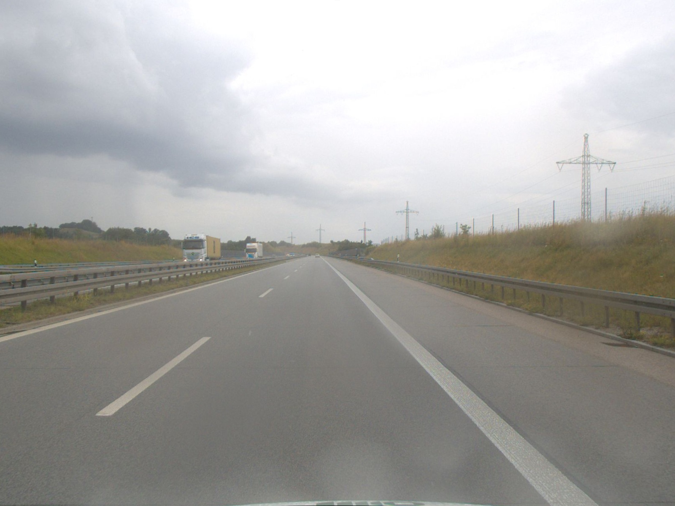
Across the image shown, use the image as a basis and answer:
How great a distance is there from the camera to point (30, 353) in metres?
10.8

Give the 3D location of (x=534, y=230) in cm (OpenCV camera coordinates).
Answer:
(928, -104, 3215)

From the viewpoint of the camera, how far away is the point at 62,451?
5322 mm

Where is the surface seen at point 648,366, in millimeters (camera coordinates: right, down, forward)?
(4366, 1521, 9591)

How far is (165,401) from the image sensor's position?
7206 mm

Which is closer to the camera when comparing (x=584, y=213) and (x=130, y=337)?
(x=130, y=337)

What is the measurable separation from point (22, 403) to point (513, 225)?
1288 inches

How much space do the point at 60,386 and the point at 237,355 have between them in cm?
305

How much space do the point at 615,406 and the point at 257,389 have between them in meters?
3.81

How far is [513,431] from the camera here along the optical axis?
5998 millimetres

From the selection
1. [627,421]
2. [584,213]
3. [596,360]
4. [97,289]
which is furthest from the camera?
[584,213]

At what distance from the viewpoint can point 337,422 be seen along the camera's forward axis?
625cm

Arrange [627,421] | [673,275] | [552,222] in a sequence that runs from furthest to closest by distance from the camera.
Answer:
1. [552,222]
2. [673,275]
3. [627,421]

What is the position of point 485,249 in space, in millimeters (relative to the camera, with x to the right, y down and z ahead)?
(8069, -166, 37248)

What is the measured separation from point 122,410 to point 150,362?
291 cm

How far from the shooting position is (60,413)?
6.54 m

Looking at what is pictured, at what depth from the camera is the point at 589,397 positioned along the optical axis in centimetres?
739

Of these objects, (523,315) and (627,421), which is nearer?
(627,421)

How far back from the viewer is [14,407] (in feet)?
22.4

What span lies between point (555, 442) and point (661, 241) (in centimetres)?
1489

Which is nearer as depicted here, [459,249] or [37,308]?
[37,308]

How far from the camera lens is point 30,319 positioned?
1584cm

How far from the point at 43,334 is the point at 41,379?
213 inches
